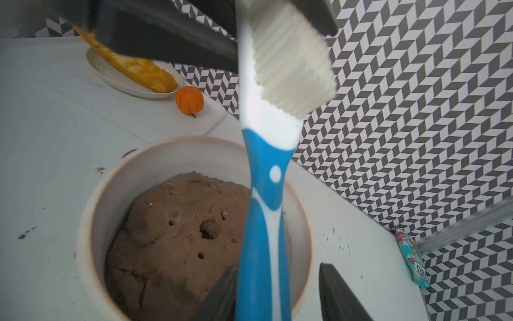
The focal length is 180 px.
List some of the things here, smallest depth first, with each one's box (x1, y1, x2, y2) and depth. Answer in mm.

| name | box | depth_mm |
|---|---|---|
| white bowl | [77, 137, 313, 321] | 159 |
| brown clay | [107, 172, 250, 321] | 186 |
| white plate | [86, 48, 183, 98] | 422 |
| orange pumpkin | [176, 86, 204, 117] | 459 |
| teal snack packet | [396, 228, 430, 288] | 583 |

